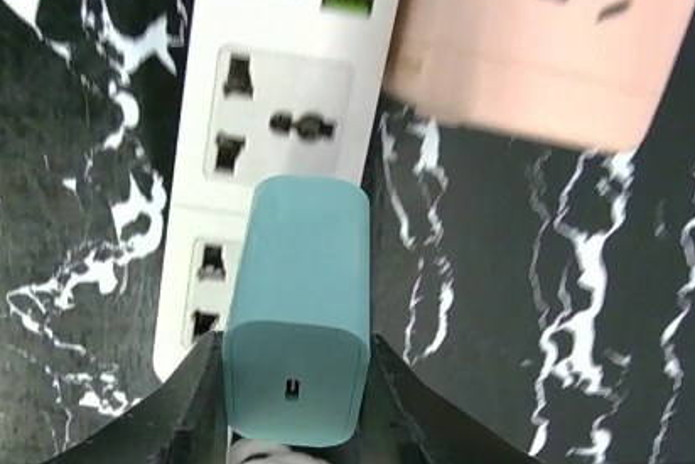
If the image were wrongly displayed as its mirror image, which way would one look from the peach-tan plug to find the teal charger block at (296, 292), left or right?
1. right 2. left
1
Which side of the white power strip would I tap, left or right as seen in the image, to move it farther from the peach-tan plug?
1. left 2. right
2
